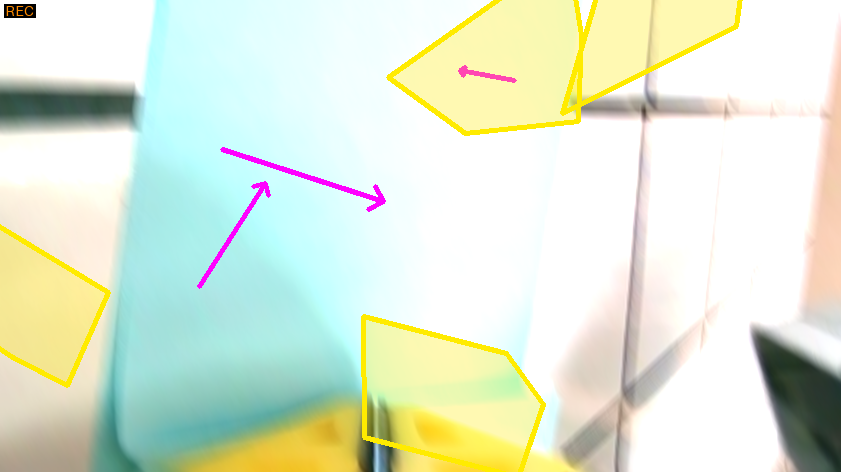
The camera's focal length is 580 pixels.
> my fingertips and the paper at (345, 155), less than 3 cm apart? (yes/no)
no
